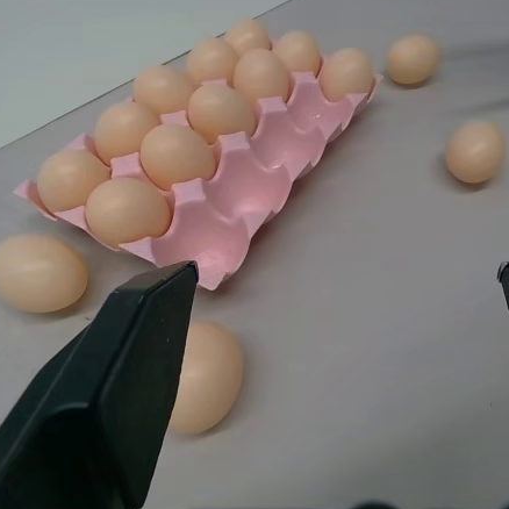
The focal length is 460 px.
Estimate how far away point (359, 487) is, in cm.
18.5
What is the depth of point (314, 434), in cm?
19.8
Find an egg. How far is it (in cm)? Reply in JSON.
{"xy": [35, 272], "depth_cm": 21.5}
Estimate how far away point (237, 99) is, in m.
0.285
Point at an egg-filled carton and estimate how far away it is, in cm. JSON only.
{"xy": [219, 212], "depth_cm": 25.1}
